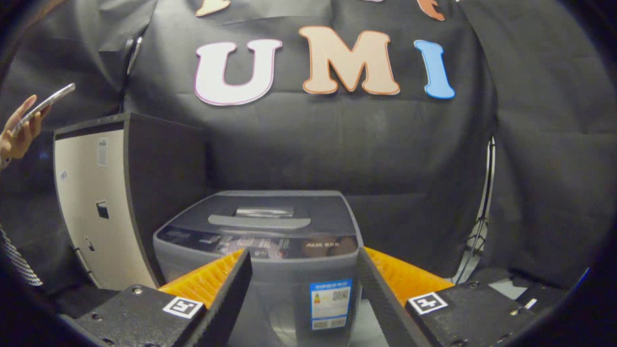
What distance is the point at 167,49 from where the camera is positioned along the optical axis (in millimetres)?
544

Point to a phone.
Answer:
(44,104)

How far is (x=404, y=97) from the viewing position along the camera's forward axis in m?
0.662

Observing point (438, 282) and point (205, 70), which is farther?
point (205, 70)

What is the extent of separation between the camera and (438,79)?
667 mm

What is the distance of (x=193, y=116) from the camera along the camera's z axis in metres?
0.591

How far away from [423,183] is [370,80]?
44.4 centimetres

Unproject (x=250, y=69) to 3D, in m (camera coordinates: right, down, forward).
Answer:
(-0.186, -0.378, 0.613)

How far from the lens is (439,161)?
0.694 m

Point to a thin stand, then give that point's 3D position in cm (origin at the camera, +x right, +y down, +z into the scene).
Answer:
(483, 214), at (91.5, 26.5, 87.0)

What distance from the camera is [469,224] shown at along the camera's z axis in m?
0.801

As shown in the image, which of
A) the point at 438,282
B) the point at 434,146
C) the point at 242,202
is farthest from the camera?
the point at 434,146

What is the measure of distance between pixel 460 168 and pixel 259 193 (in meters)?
0.751

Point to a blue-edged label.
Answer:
(330,304)

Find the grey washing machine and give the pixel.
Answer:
(269, 295)

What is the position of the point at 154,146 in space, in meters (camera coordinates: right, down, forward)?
(-0.289, -0.053, 0.339)

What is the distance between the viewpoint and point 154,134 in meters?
0.334

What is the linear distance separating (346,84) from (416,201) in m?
0.511

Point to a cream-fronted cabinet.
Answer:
(94, 208)

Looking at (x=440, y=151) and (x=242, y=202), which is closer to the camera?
(x=242, y=202)

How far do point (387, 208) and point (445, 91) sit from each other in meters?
0.560

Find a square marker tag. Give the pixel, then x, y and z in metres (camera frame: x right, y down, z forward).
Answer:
(186, 306), at (-0.049, 0.063, 0.063)

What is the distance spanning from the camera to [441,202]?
0.730 meters
